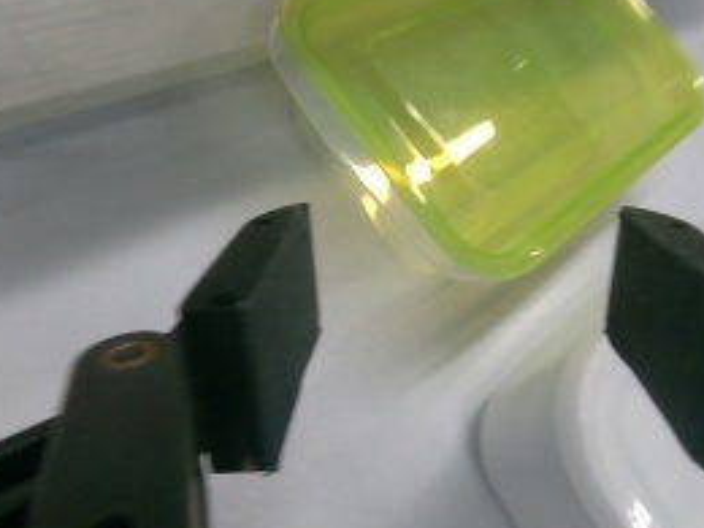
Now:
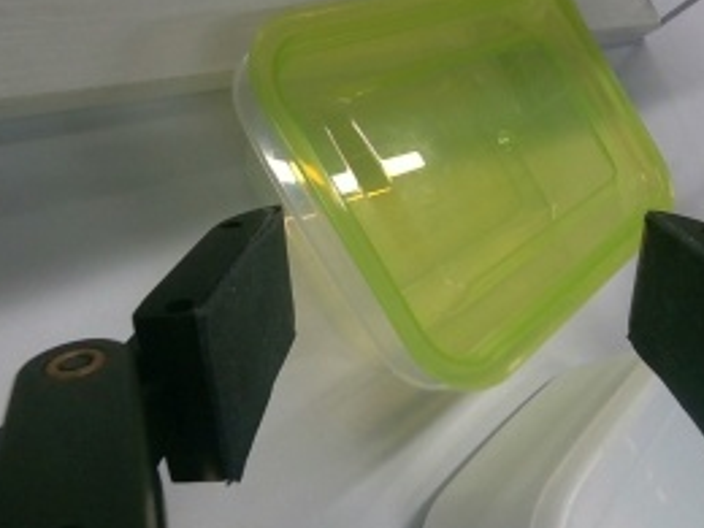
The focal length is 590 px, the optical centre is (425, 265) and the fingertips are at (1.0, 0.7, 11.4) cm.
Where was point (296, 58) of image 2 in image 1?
[321, 14]
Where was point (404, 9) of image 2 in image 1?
out of view
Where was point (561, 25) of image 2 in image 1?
out of view
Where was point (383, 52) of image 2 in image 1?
[401, 5]
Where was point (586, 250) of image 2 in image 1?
[618, 153]
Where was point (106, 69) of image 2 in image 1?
[172, 52]
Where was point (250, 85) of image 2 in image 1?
[283, 45]
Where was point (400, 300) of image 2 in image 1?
[444, 225]
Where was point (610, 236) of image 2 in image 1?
[642, 140]
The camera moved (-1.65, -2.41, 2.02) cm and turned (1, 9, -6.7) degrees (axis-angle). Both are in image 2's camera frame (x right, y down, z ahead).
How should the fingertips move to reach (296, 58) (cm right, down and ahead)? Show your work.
Same point in image 1: (321, 14)
Lens distortion: small
With the camera's turn undone = (321, 14) rotated by (-1, -9, 6.7) degrees = (254, 1)
Shift in y = 1 - 58 = -57 px
Pixels from centre = 1 - 265 = -264 px
Depth = (focal length * move down - pixels from centre * move ahead) / shift = (590 * (-2.41) - (-264) * 2.02) / (-57) = (-1421.9 - (-533.28)) / (-57) = -888.62 / (-57) = 15.6 cm
Right of the camera = (x - centre x) * depth / focal length = (296 - 425) * 15.6 / 590 = -3.4 cm
Down from the camera = (y - centre y) * depth / focal length = (58 - 265) * 15.6 / 590 = -5.5 cm
Offset = (right, down, depth) - fingertips = (-3.4, -5.5, 15.6) - (1.0, 0.7, 11.4) = (-4.4, -6.2, 4.2) cm
Between the fingers? no
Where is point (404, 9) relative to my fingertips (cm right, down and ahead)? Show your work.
Same point in image 1: out of view, so can't triangulate
Depth ~ 17.6 cm
Right of the camera = (x - centre x) * depth / focal length = (404 - 425) * 17.6 / 590 = -0.6 cm
Down from the camera = (y - centre y) * depth / focal length = (9 - 265) * 17.6 / 590 = -7.6 cm
Offset = (right, down, depth) - fingertips = (-0.6, -7.6, 17.6) - (1.0, 0.7, 11.4) = (-1.6, -8.3, 6.2) cm
Between the fingers? no
